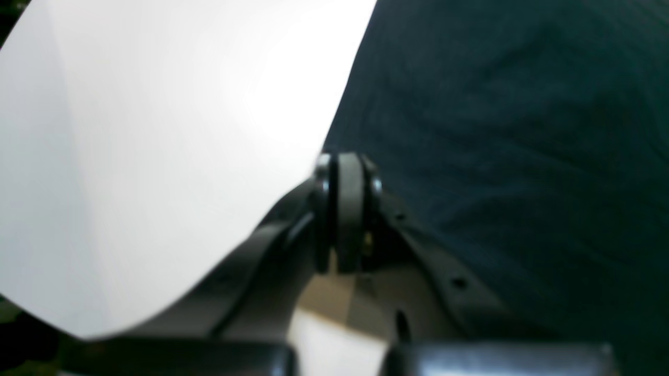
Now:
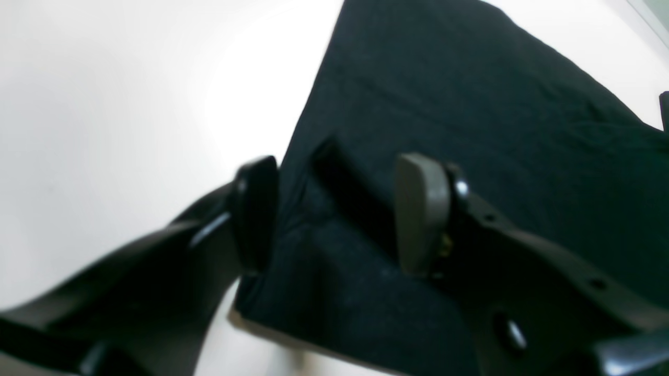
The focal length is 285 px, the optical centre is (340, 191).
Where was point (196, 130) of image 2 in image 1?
out of view
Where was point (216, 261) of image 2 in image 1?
on the gripper
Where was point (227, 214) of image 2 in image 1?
on the gripper
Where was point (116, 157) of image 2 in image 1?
out of view
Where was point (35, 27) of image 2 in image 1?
out of view
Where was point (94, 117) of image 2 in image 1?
out of view
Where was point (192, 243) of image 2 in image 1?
on the gripper
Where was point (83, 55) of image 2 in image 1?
out of view
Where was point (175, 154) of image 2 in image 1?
out of view
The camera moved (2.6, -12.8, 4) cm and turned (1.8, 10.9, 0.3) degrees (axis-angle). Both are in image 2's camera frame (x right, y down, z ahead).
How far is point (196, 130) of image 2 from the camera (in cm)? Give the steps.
In image 1: out of view, so can't triangulate
Depth by eye ≈ 17.7 cm
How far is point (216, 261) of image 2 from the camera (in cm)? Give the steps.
In image 1: it moves with the camera, so can't triangulate
Depth by eye ≈ 7.9 cm
